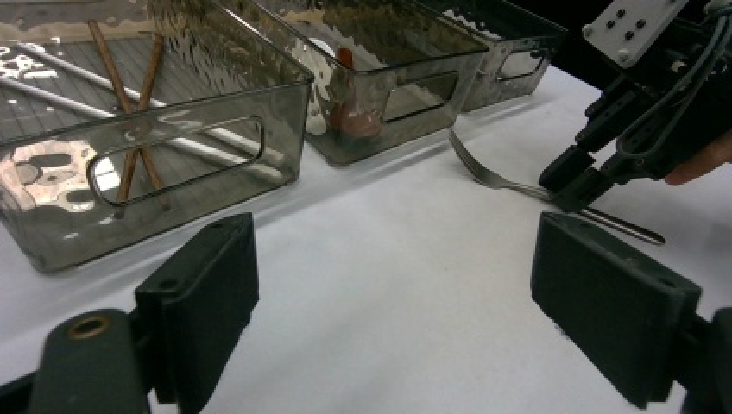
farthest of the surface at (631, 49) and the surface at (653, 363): The surface at (631, 49)
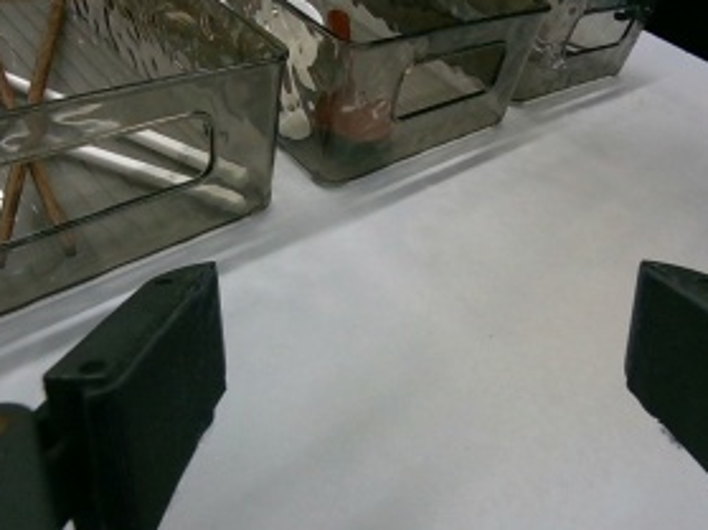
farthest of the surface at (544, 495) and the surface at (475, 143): The surface at (475, 143)
